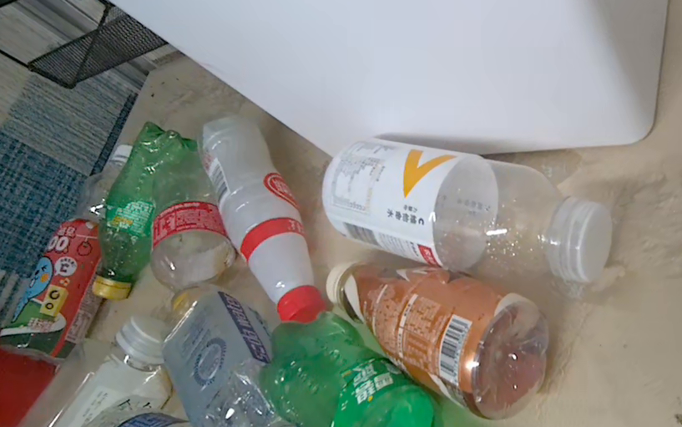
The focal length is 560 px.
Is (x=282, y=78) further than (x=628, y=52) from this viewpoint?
Yes

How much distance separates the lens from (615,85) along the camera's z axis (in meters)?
0.27

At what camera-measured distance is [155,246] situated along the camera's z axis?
512 mm

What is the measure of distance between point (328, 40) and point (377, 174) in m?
0.08

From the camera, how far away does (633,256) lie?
0.28m

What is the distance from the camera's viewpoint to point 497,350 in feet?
0.85

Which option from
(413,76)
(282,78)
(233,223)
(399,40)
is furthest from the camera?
(233,223)

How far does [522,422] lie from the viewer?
0.29 m

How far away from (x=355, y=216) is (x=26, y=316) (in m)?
0.39

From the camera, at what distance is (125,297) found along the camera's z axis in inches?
25.19

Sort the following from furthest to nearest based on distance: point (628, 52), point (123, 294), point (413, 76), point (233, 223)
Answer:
point (123, 294) → point (233, 223) → point (413, 76) → point (628, 52)

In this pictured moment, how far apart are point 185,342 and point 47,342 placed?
0.782ft

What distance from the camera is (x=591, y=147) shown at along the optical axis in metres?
0.32

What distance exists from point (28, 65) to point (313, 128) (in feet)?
1.44

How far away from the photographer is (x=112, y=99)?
0.91 metres

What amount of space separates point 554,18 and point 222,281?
0.38 m

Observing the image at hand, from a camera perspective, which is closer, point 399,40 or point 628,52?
point 628,52

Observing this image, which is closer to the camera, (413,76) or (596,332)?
(596,332)

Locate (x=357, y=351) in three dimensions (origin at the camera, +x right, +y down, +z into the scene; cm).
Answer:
(1.3, 7.3, 33.3)

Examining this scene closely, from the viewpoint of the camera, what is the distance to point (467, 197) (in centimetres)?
31.7

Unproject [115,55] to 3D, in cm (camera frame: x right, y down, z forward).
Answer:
(-23.2, -16.3, 70.5)

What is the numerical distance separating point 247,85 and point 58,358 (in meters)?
0.35

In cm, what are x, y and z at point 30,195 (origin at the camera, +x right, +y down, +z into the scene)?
(-36.6, -2.3, 83.5)
